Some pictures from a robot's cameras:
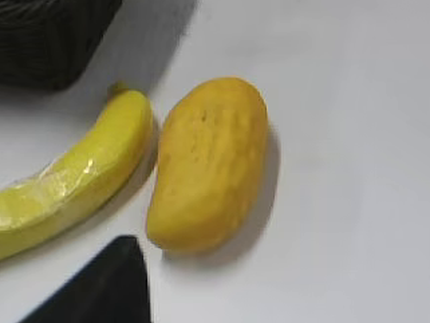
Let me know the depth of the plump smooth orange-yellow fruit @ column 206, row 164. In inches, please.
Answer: 14.0 inches
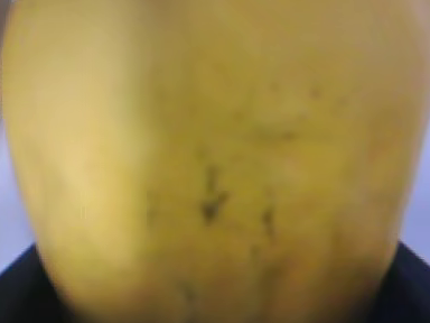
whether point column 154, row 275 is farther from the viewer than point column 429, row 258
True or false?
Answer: false
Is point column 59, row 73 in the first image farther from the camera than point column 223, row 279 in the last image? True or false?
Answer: true
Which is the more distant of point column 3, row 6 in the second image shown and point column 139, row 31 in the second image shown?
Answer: point column 3, row 6 in the second image shown
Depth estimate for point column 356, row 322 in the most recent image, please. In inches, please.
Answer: 3.6 inches
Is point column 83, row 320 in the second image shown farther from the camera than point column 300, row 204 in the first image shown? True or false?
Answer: false
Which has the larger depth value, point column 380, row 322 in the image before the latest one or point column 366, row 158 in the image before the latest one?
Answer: point column 366, row 158 in the image before the latest one
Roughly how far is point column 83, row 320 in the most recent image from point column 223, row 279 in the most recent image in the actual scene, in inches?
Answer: 1.0 inches
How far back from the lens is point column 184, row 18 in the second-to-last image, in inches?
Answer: 20.1 inches
